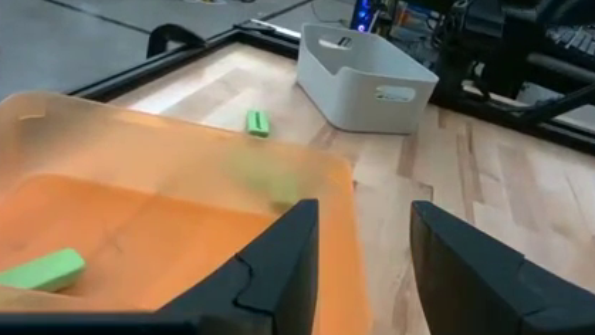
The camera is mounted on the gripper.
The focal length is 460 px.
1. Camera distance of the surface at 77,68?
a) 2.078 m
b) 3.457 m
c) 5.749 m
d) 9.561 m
a
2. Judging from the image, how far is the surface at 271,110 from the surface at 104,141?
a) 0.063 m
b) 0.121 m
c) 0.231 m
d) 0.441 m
c
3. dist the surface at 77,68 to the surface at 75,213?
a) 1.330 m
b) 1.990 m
b
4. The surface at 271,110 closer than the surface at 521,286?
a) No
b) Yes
a
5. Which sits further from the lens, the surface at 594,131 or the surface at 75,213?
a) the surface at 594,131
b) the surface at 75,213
a
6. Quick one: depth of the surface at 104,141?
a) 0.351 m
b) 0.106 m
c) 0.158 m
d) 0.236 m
a
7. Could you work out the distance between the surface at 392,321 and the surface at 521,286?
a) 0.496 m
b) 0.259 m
b
